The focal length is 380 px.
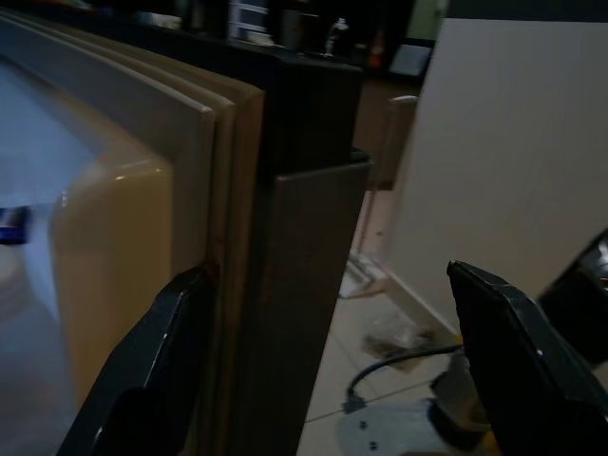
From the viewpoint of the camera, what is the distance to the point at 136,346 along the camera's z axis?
71 millimetres

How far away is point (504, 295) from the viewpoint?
8.3 cm

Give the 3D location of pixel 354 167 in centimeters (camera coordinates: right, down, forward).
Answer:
(1.5, -1.8, 11.0)

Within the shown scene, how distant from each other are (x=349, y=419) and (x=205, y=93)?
31.8 cm

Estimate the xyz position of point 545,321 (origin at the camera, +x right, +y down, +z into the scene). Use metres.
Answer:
(0.049, 0.019, 0.075)

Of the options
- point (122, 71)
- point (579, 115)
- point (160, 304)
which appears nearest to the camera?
point (160, 304)

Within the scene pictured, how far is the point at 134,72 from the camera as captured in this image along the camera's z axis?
0.12 metres

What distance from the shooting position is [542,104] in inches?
33.41

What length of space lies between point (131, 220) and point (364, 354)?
109.2cm

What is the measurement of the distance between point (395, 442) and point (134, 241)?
28.3 cm

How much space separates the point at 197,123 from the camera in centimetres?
9.1

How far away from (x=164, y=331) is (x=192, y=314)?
13 mm

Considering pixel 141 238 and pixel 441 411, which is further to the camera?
pixel 441 411

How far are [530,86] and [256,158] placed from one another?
98.7 centimetres

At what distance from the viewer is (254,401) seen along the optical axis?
0.13m

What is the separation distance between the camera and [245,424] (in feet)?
0.45

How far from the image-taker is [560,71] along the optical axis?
2.688 feet

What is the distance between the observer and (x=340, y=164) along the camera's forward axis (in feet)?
0.35

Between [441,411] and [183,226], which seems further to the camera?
[441,411]

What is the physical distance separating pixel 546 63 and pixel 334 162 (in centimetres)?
97.1

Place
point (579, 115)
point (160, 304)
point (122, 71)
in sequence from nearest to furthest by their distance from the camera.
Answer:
point (160, 304) → point (122, 71) → point (579, 115)

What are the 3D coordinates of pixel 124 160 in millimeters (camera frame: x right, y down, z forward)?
(-50, -19, 105)

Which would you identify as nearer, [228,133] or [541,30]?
[228,133]
